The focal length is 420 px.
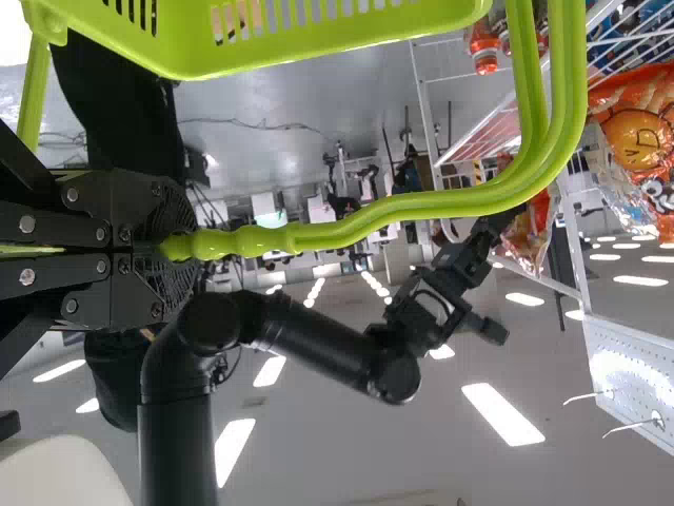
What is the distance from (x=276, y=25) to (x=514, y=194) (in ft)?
0.84

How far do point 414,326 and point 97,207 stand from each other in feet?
1.55

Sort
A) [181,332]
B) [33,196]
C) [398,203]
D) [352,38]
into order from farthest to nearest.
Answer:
1. [181,332]
2. [352,38]
3. [398,203]
4. [33,196]

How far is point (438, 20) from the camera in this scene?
0.30 meters

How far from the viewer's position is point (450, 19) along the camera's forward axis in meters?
0.30

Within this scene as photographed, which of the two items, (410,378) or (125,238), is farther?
(410,378)

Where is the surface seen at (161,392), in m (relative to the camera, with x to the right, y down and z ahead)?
(-0.192, 0.158, 0.453)

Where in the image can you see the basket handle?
[369, 218]

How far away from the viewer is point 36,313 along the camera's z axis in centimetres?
12.4

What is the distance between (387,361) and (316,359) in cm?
8.9

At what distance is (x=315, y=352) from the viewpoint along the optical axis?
518mm

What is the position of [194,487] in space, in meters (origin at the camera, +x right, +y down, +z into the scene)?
(-0.150, 0.252, 0.433)

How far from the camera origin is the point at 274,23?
33.9 centimetres

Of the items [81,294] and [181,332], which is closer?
[81,294]

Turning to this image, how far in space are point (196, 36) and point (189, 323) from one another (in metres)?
0.29

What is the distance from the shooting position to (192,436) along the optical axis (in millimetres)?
447

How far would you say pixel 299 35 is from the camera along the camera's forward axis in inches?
13.33

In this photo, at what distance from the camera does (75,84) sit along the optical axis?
1.20 m
